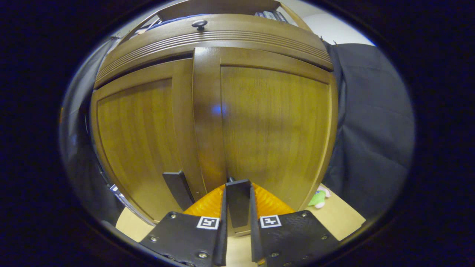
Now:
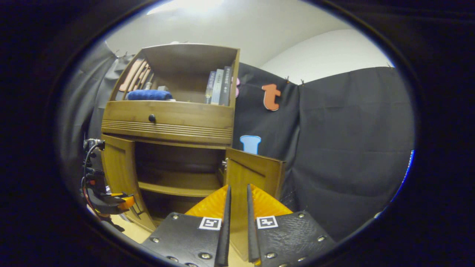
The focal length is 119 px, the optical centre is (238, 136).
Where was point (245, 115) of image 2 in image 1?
hidden
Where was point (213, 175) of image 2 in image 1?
hidden
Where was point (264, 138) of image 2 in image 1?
hidden
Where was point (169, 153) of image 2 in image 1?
hidden
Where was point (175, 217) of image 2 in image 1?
on the gripper
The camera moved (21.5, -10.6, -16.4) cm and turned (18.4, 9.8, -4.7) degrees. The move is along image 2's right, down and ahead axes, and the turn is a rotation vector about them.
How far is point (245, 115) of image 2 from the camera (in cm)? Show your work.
Match in image 1: hidden, so can't triangulate
Estimated depth ~ 89.6 cm
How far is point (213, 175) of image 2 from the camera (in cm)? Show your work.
Match in image 1: hidden, so can't triangulate
Estimated depth ~ 65.1 cm
